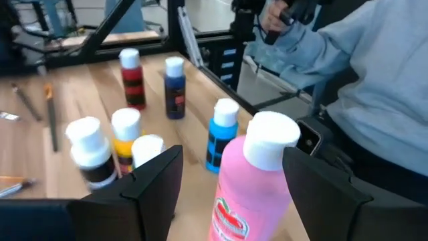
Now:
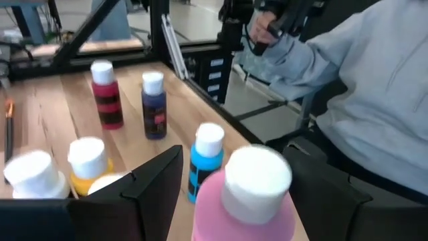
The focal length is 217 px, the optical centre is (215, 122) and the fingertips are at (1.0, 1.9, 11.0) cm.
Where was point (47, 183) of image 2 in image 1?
[96, 143]
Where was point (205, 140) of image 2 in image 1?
[222, 112]
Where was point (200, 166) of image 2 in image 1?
[219, 135]
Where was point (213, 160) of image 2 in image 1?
[230, 130]
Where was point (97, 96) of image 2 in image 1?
[125, 79]
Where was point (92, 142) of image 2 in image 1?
[130, 111]
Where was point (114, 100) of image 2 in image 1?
[139, 84]
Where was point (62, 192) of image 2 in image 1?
[106, 152]
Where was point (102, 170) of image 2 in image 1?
[139, 133]
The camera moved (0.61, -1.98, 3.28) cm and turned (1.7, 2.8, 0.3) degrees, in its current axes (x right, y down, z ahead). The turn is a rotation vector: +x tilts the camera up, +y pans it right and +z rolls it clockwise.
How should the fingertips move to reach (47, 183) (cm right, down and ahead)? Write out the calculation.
Match in image 1: (96, 143)
Lens distortion: small
Corrected for the turn = (96, 143) rotated by (-1.7, -2.8, -0.3) degrees = (82, 151)
Parallax in x = 82 − 47 = 35 px
Pixels from centre = 82 − 215 = -133 px
Depth = (focal length × move right − pixels from centre × move ahead) ÷ parallax = (217 × 0.61 − (-133) × 3.28) ÷ 35 = (132.37 − (-436.24)) ÷ 35 = 568.61 ÷ 35 = 16.2 cm
Right of the camera ≈ -12.7 cm
Down from the camera ≈ 4.6 cm
Offset = (right, down, depth) − fingertips = (-12.7, 4.6, 16.2) − (1.0, 1.9, 11.0) = (-13.7, 2.7, 5.2) cm
Between the fingers? no
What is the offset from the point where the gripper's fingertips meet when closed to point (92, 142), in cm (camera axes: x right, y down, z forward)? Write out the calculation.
Match in image 1: (130, 111)
Lens distortion: small
Corrected for the turn = (130, 111) rotated by (-1.7, -2.8, -0.3) degrees = (118, 118)
Parallax in x = 118 − 92 = 26 px
Pixels from centre = 118 − 215 = -97 px
Depth = (focal length × move right − pixels from centre × move ahead) ÷ parallax = (217 × 0.61 − (-97) × 3.28) ÷ 26 = (132.37 − (-318.16)) ÷ 26 = 450.53 ÷ 26 = 17.3 cm
Right of the camera = (x − centre x) × depth ÷ focal length = (92 − 215) × 17.3 ÷ 217 = -9.8 cm
Down from the camera = (y − centre y) × depth ÷ focal length = (142 − 122) × 17.3 ÷ 217 = 1.6 cm
Offset = (right, down, depth) − fingertips = (-9.8, 1.6, 17.3) − (1.0, 1.9, 11.0) = (-10.8, -0.3, 6.3) cm
Between the fingers? no
